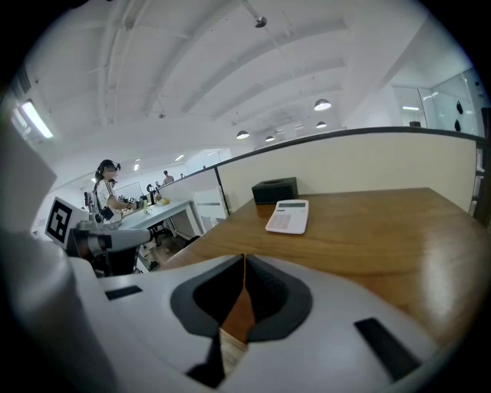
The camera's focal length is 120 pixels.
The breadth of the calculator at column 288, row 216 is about 12.1 cm.
